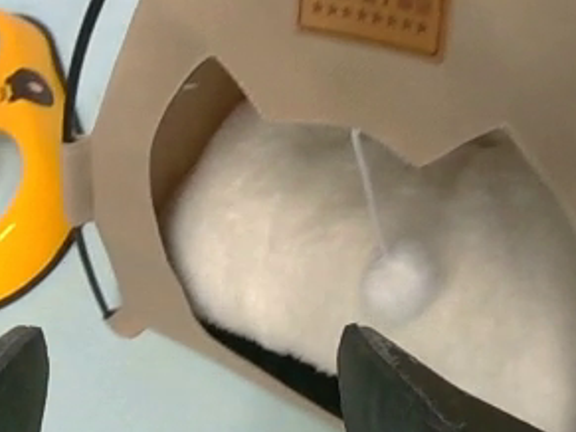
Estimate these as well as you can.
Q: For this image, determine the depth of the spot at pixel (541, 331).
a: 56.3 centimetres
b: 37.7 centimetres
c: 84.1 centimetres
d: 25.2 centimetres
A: b
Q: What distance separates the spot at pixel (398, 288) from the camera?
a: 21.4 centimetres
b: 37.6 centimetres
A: b
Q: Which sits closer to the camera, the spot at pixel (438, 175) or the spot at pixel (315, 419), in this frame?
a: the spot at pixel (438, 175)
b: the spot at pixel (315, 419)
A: a
